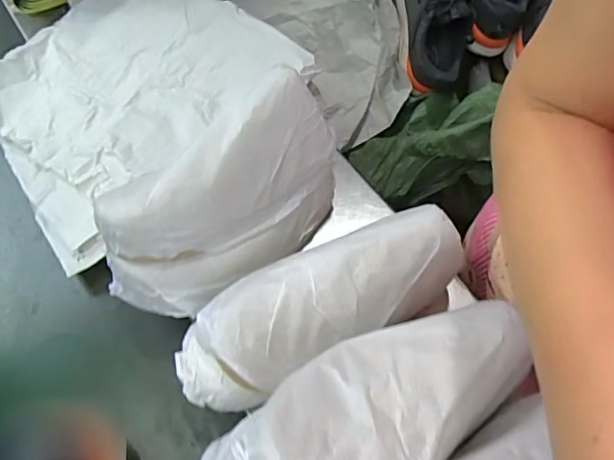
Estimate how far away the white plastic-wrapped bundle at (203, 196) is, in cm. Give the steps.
Endpoints: (110, 290), (330, 128)
True size ≈ 24.5 cm
Size in the image = sqrt((330 - 110)^2 + (290 - 128)^2) = 273 px
Focal length ≈ 490 px
Distance = focal length * true size / size in the image = 490 * 24.5 / 273 = 44.0 cm
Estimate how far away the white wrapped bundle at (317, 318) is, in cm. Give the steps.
Endpoints: (180, 383), (455, 227)
True size ≈ 25.9 cm
Size in the image = sqrt((455 - 180)^2 + (383 - 227)^2) = 316 px
Distance = focal length * true size / size in the image = 490 * 25.9 / 316 = 40.2 cm
